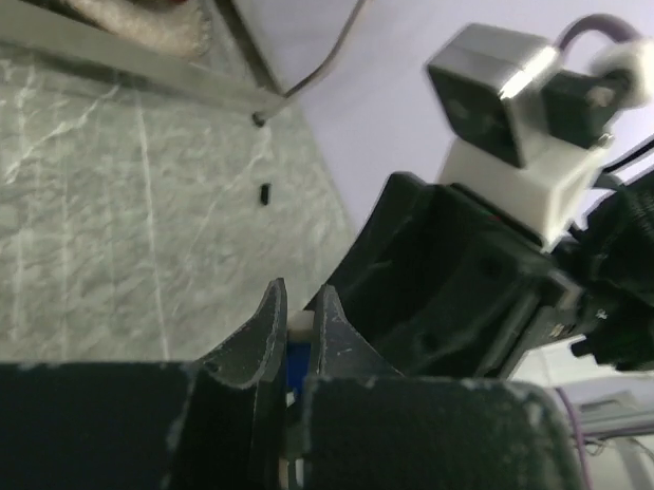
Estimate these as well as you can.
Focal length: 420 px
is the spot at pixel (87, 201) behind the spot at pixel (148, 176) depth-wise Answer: No.
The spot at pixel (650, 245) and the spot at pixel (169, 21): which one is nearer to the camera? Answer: The spot at pixel (650, 245).
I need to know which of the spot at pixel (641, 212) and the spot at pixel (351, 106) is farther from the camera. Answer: The spot at pixel (351, 106).
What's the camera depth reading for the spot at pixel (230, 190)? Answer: 49.2 cm.
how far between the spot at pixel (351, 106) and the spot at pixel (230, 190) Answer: 37.6 cm.
